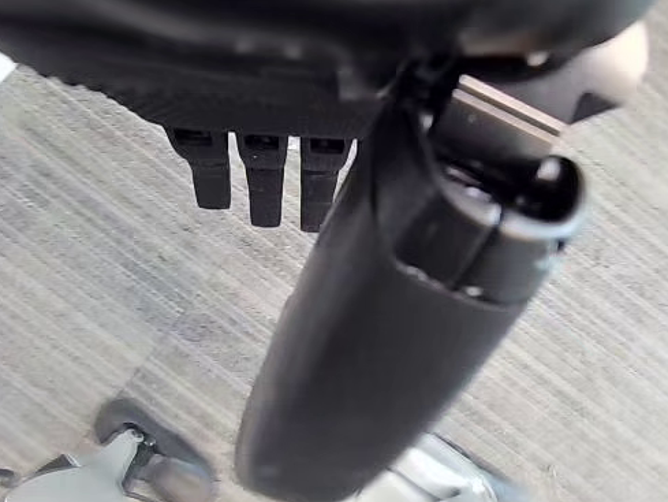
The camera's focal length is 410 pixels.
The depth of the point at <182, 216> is 65cm.
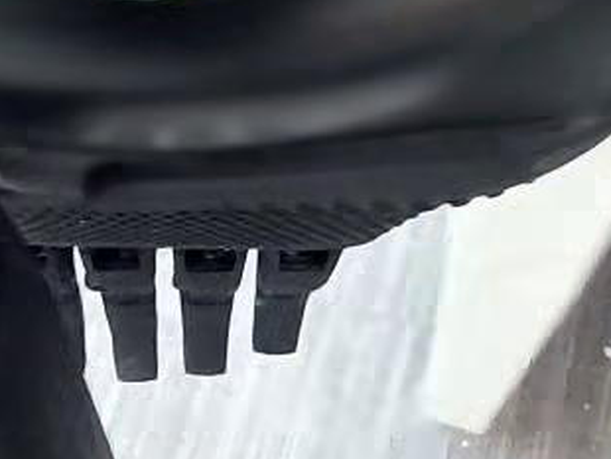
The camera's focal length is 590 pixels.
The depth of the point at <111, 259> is 12cm.
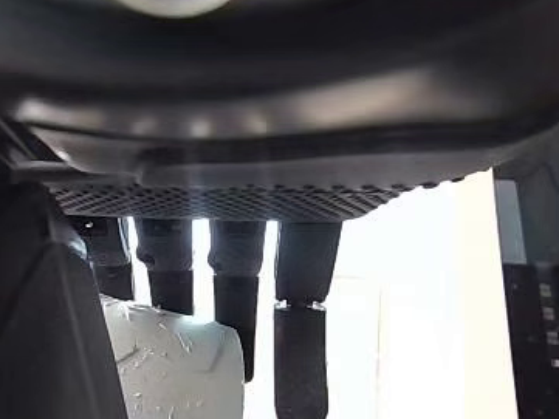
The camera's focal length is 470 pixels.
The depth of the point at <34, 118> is 5cm.
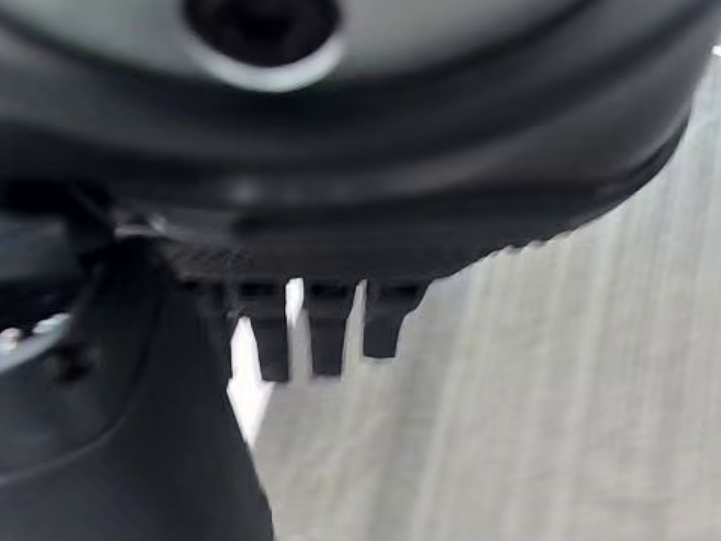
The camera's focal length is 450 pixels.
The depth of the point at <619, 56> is 6cm.
